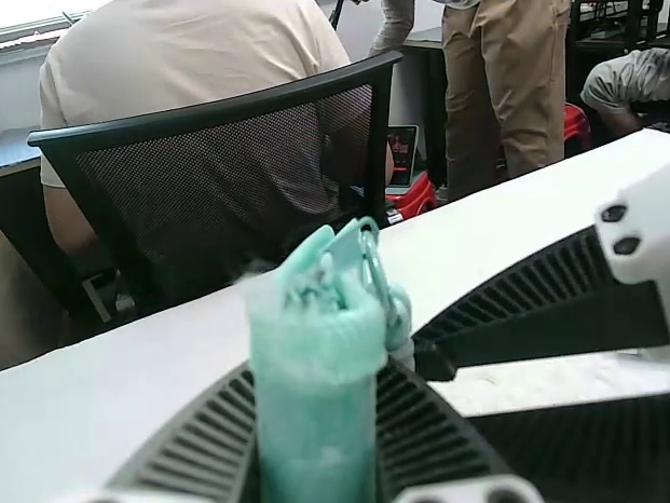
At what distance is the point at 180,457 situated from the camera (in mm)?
85

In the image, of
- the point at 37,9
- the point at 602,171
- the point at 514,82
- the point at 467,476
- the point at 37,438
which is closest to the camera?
the point at 467,476

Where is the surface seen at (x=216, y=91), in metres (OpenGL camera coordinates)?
(-0.173, 0.234, -0.714)

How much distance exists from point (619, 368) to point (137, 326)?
44.4 cm

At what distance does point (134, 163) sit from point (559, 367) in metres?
0.545

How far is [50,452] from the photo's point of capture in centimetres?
38.5

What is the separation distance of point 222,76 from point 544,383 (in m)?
0.595

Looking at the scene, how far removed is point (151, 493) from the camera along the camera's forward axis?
7.8cm

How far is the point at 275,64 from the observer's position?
732 mm

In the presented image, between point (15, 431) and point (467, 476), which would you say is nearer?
point (467, 476)

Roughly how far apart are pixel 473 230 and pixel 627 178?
208mm

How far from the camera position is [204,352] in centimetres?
45.5

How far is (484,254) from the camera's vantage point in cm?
50.8

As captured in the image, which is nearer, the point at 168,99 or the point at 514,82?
the point at 168,99

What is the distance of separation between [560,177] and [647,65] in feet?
4.177

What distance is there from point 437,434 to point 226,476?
37 mm

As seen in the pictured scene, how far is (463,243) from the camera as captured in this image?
1.754 ft

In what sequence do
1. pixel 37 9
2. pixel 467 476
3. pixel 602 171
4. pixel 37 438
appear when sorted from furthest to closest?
pixel 37 9 → pixel 602 171 → pixel 37 438 → pixel 467 476

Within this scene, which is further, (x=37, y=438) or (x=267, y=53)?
(x=267, y=53)

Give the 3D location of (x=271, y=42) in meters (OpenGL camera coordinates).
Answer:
(-0.095, 0.312, -0.729)

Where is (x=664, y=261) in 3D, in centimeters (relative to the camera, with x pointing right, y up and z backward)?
(6.4, -0.2, -9.5)

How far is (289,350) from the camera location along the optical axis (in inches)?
3.24

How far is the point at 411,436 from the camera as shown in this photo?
89mm
